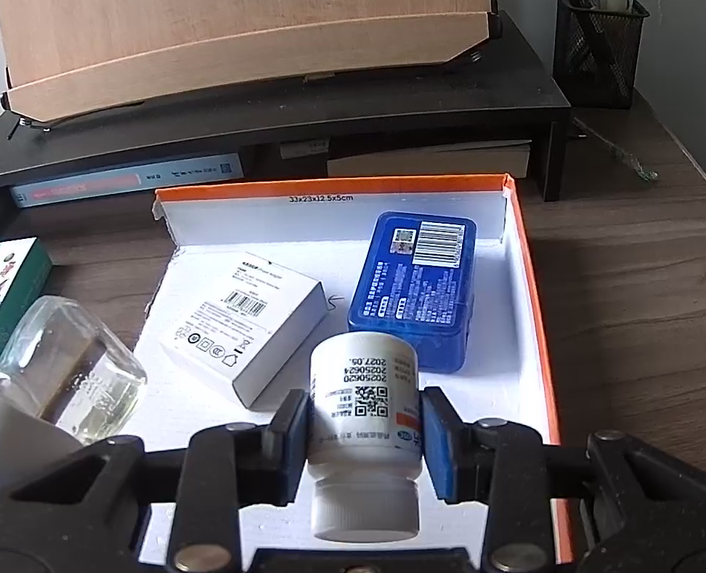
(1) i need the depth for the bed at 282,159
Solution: not in frame
(2) Give a pixel on a white carton, and its distance along the optical axis in millimeters.
Solution: 245,325, 282 mm
(3) What depth does the camera see the spot at 326,7 at?
Solution: 344 mm
(4) At which pixel can you see the white pill bottle, and how far away, in millimeters?
Solution: 363,402, 130 mm
(5) Find the blue tin. Give the pixel, then the depth in millimeters.
Solution: 416,288, 276 mm
(6) Say whether the wooden desk at 683,343 is located less than 470 mm from the camera that shot this. Yes or no?
Solution: yes
